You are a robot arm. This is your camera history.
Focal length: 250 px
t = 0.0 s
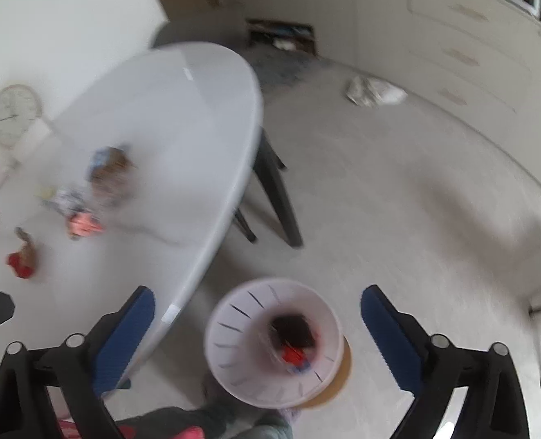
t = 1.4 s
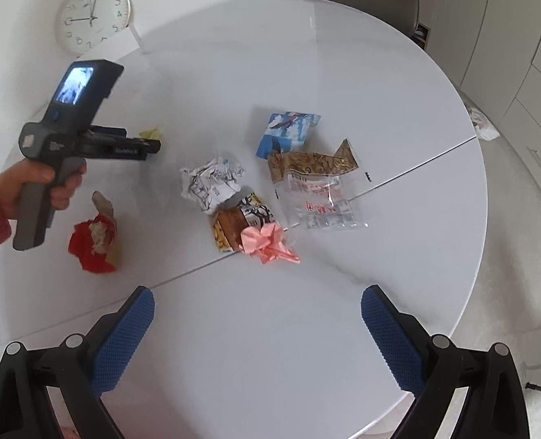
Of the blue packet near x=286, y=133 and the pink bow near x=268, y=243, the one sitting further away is the blue packet.
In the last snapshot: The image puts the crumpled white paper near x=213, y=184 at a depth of 236 mm.
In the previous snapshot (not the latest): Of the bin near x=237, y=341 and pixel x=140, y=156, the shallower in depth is pixel x=140, y=156.
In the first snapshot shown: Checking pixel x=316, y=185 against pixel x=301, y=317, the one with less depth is pixel x=301, y=317.
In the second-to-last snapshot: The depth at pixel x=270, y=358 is 564 mm.
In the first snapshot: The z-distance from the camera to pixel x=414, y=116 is 1294 mm.
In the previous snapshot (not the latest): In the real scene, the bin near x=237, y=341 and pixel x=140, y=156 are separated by 435 mm, point to point.
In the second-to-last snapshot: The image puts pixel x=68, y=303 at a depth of 269 mm.
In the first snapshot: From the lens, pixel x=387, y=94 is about 1342 mm away.
